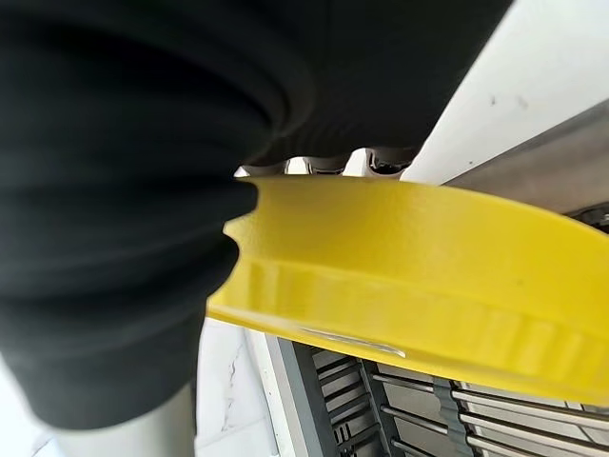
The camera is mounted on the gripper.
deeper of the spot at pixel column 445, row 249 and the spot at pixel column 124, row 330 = the spot at pixel column 445, row 249
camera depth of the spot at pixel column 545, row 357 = 3.6 inches
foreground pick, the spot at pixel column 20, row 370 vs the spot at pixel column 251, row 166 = the spot at pixel column 20, row 370
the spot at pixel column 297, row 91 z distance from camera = 2.6 inches
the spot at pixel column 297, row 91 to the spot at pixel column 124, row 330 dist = 2.4 inches
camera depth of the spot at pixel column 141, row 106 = 1.8 inches
